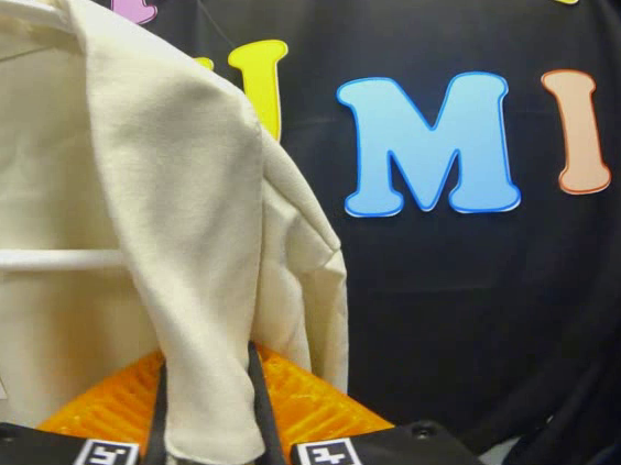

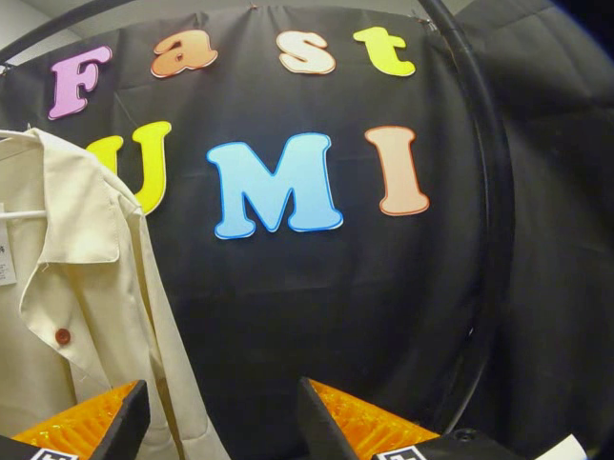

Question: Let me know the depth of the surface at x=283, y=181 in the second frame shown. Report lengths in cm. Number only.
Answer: 81.5

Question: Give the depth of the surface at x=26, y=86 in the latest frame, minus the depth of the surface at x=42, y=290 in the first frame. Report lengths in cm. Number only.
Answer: 60.4

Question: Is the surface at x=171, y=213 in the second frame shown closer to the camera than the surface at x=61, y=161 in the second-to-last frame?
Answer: No.

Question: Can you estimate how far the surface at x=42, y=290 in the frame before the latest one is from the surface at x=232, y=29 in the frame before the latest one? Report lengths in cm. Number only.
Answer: 74.7

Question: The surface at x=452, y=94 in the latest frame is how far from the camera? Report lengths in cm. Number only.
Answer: 83.8

